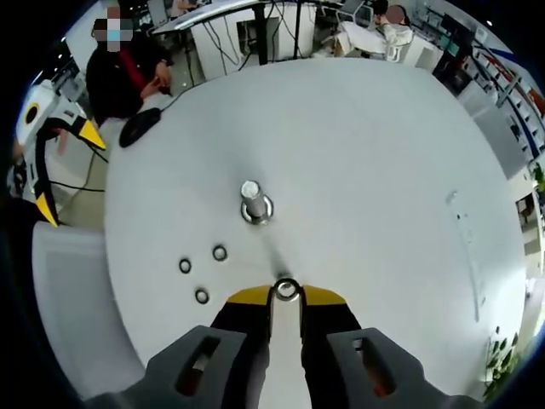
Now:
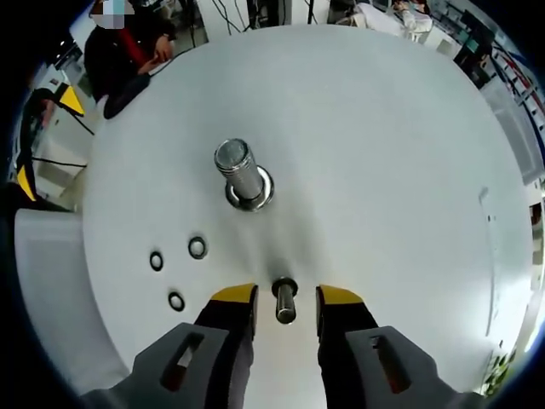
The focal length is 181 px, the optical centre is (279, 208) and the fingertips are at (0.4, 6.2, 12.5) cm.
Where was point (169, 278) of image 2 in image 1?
[196, 278]
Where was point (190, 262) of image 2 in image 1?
[214, 264]
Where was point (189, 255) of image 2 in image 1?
[213, 258]
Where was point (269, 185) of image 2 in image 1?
[270, 206]
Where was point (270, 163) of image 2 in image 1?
[269, 185]
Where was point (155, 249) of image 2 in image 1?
[183, 257]
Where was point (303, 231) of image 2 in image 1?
[300, 240]
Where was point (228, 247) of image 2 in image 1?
[245, 252]
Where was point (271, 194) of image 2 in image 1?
[272, 213]
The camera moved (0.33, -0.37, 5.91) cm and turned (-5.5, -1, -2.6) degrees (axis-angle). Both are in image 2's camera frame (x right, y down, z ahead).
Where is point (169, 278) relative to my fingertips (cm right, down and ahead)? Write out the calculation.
Same point in image 1: (196, 278)
Lens distortion: too large to triangulate
Depth by eye ≈ 13.1 cm
Right of the camera ≈ -9.7 cm
Down from the camera ≈ 6.2 cm
Offset = (right, down, depth) − fingertips = (-9.7, 6.2, 13.1) − (0.4, 6.2, 12.5) = (-10.1, 0.0, 0.6) cm
Would closing now pinch that exact spot? no
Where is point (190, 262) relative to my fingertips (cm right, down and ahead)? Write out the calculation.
Same point in image 1: (214, 264)
Lens distortion: too large to triangulate
Depth by eye ≈ 13.4 cm
Right of the camera ≈ -7.4 cm
Down from the camera ≈ 4.5 cm
Offset = (right, down, depth) − fingertips = (-7.4, 4.5, 13.4) − (0.4, 6.2, 12.5) = (-7.8, -1.7, 0.9) cm
Would closing now pinch that exact spot? no
